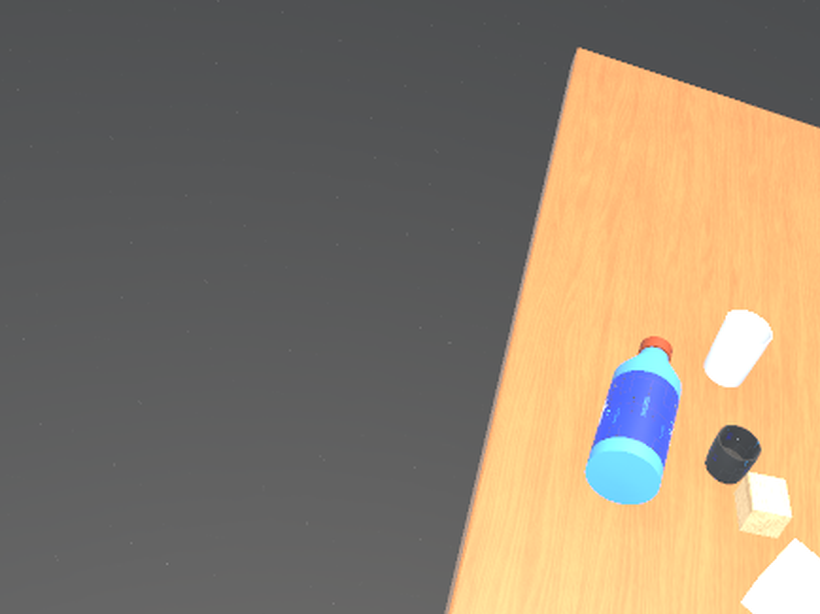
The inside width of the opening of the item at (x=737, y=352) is 0.044m.
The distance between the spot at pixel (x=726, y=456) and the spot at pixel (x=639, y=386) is 0.096m.
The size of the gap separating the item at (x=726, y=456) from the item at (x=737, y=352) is 0.081m.
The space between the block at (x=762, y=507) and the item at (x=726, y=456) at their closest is 0.007m.
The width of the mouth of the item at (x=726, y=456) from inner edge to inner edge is 0.037m.
